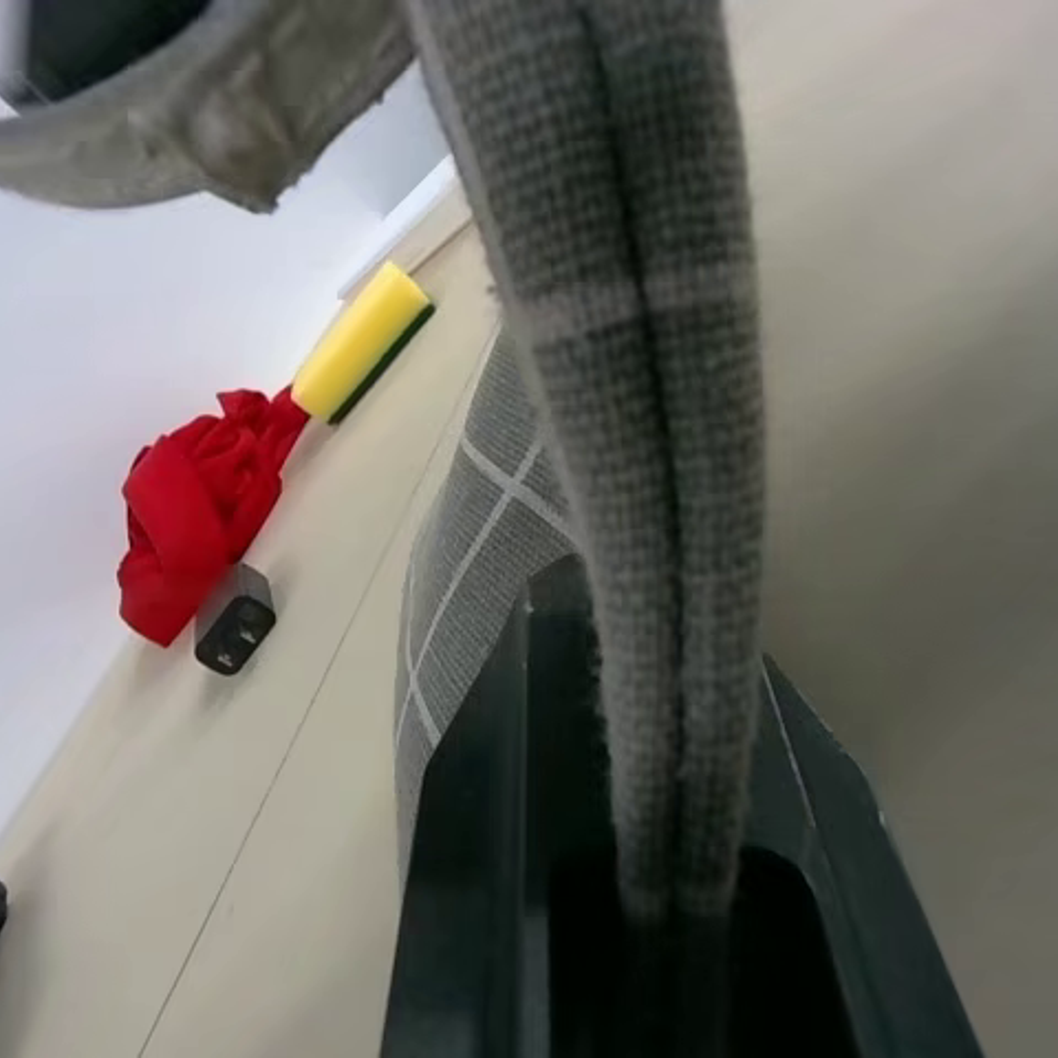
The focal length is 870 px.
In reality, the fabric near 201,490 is 0.08 metres wide.
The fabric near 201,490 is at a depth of 0.52 metres.
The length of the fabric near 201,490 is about 0.17 metres.
